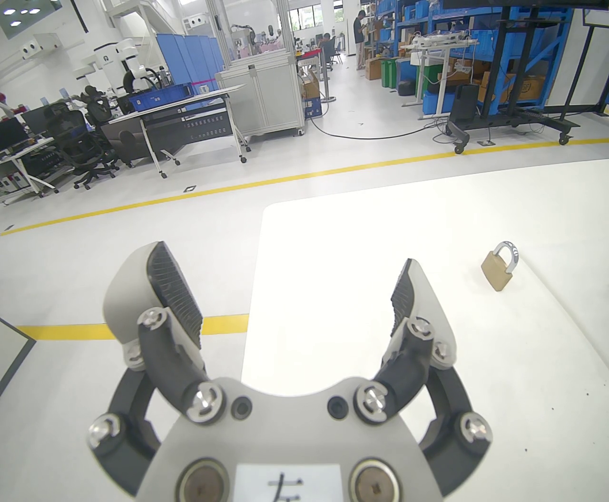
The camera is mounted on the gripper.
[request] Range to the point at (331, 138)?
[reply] 277.9 centimeters
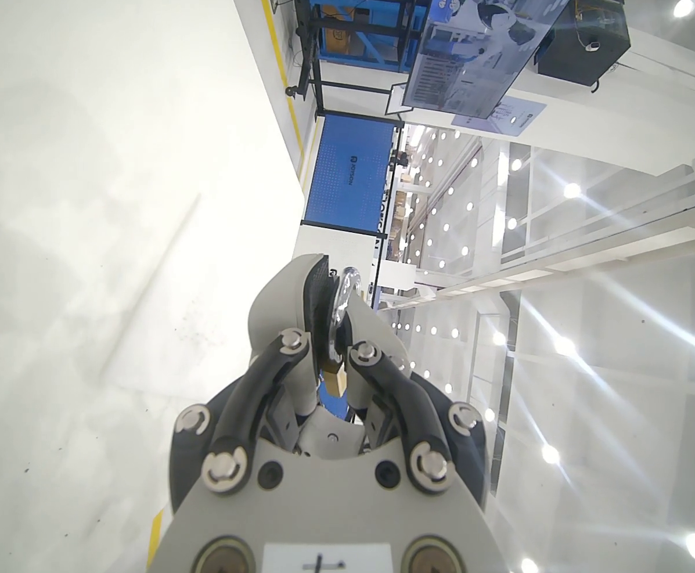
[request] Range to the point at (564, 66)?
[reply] 255.1 centimeters
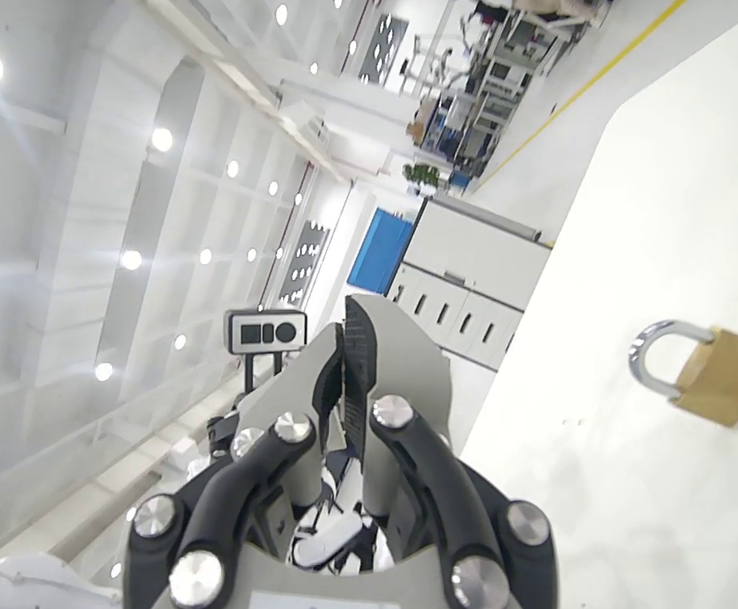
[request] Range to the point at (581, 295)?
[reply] 40.0 centimeters
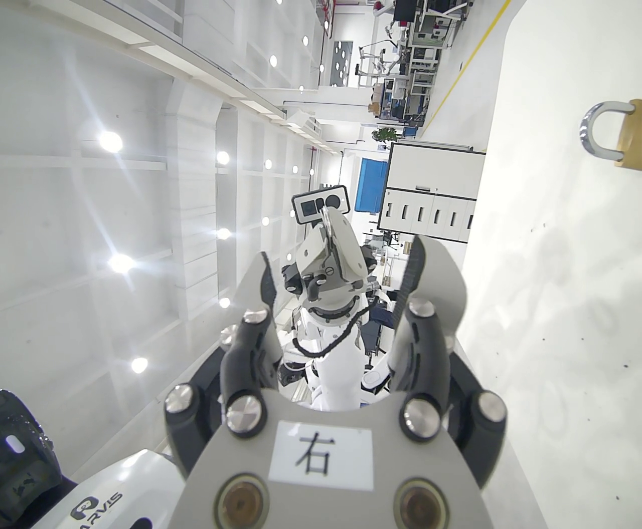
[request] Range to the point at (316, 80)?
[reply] 572.2 centimeters
